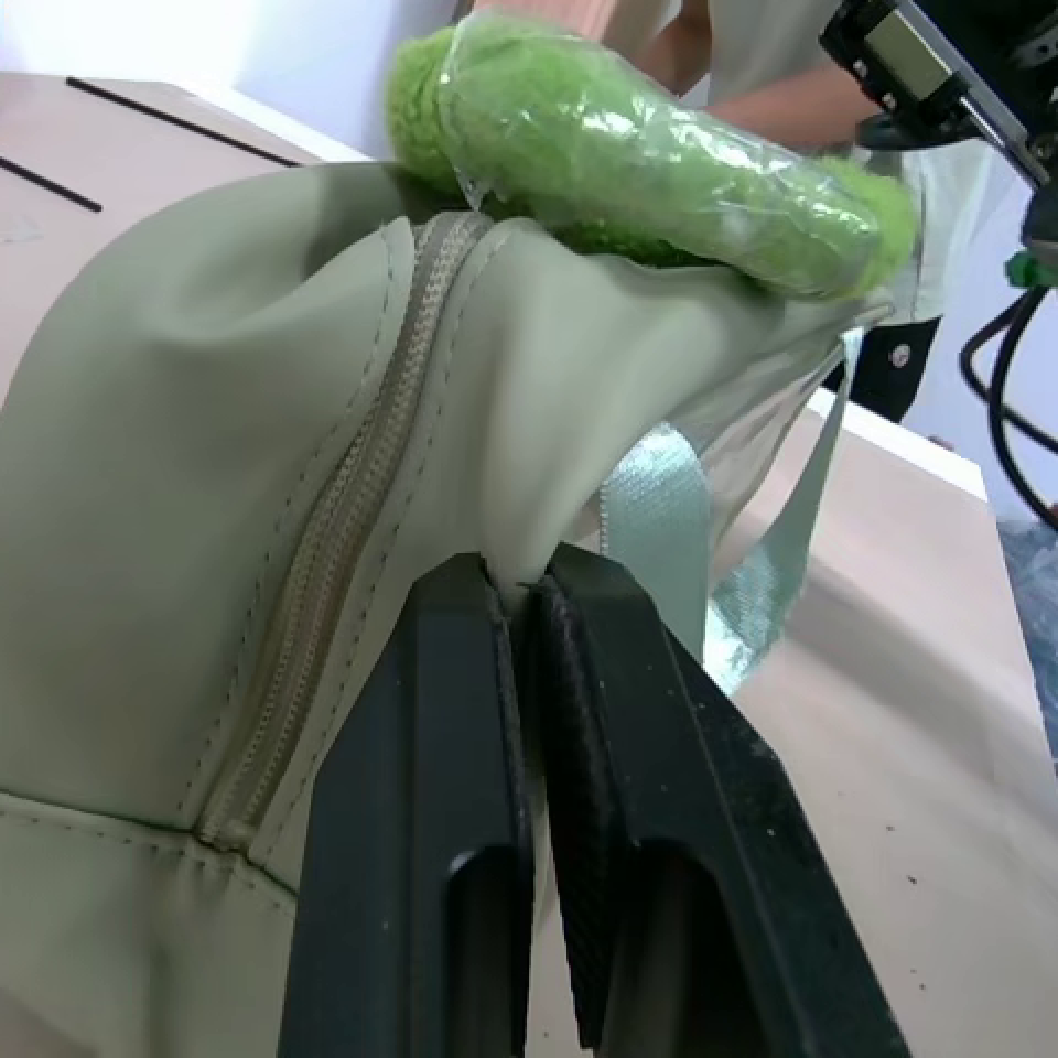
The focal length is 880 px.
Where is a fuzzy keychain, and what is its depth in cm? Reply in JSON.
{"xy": [512, 111], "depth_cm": 11.0}
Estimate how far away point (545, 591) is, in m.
0.084
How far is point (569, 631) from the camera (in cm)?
7.4
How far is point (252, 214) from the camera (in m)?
0.118
